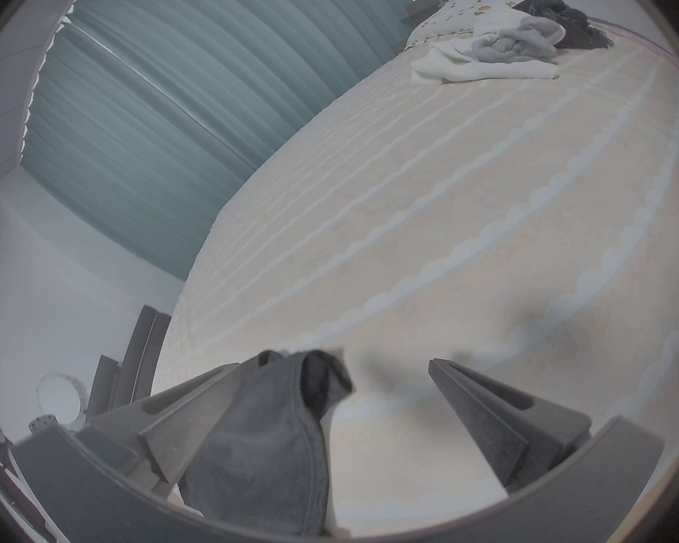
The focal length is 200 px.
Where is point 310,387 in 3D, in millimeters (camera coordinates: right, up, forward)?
(-23, -94, 151)

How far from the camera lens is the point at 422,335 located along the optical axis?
5.47 inches

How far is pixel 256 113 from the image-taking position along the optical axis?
1095mm

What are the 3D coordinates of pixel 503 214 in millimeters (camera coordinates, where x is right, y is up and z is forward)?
(135, 45, 137)

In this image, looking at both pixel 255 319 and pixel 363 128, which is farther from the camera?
pixel 363 128

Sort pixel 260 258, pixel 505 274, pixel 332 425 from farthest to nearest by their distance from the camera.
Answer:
pixel 260 258
pixel 332 425
pixel 505 274

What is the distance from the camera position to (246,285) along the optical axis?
1.169ft

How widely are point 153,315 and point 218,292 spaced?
198.7cm

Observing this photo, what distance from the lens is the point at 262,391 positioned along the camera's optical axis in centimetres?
16.6

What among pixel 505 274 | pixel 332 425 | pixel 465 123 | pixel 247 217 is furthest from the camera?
pixel 247 217

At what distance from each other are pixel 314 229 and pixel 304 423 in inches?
9.69

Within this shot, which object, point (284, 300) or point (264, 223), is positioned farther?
point (264, 223)

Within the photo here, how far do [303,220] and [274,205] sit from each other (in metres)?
0.202

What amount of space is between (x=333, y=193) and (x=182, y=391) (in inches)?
12.77

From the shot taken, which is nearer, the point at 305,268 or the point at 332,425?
the point at 332,425

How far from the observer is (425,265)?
16.4 cm

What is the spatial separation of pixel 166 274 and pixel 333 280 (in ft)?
8.349

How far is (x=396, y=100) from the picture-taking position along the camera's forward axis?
379 mm

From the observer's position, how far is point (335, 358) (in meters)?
0.173

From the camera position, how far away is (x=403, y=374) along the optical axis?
133 mm

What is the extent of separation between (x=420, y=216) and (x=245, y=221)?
1.848ft

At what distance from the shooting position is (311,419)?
0.455 ft

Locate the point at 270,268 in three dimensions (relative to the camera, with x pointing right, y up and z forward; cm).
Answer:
(-11.6, 0.5, 33.0)
